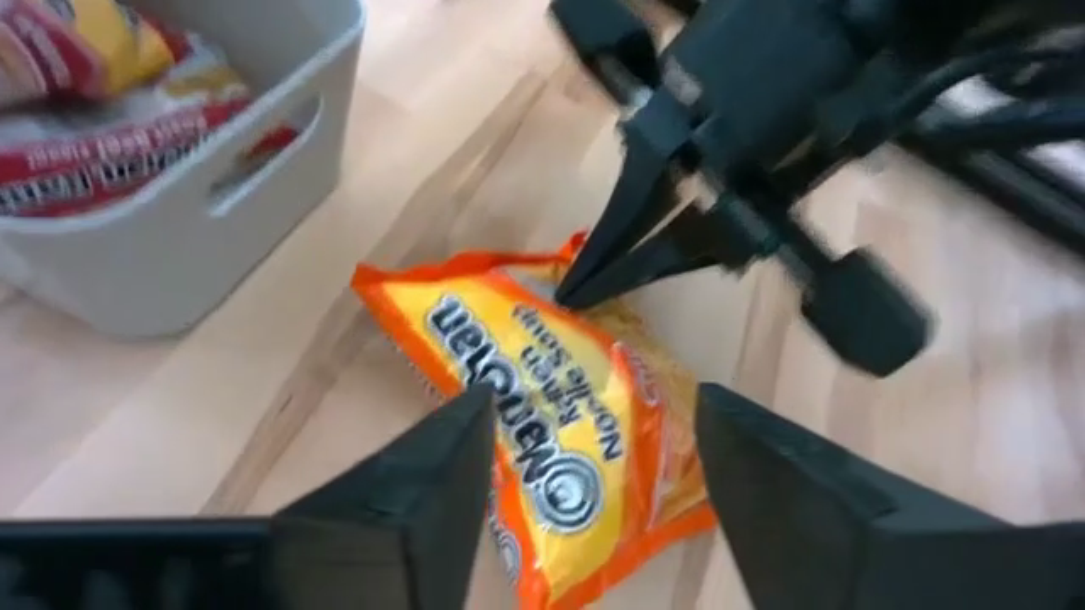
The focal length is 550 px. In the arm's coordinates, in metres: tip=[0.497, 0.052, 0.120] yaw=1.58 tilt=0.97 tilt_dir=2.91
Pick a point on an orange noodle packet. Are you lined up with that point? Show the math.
Orange noodle packet: pixel (597, 493)
Where the gripper would land if lowered vertically: (475, 526)
Gap right in the picture ~ 0.032 m
Gap up in the picture ~ 0.006 m
Picture right, in the arm's axes = (cos(yaw), sin(yaw)) = (cos(1.58), sin(1.58)) = (-0.009, 1.000)
Picture up, in the arm's axes = (-sin(yaw), cos(yaw)) = (-1.000, -0.009)
Move = gap right * picture right + gap up * picture up = 0.032 * (-0.009, 1.000) + 0.006 * (-1.000, -0.009) = (-0.006, 0.032) m
New position = tip + move = (0.497, 0.052) + (-0.006, 0.032) = (0.491, 0.084) m
Length of the move = sqrt((-0.006)**2 + 0.032**2) = 0.033 m
Lined up (within 0.02 m)? 0.033 >= 0.02, so no
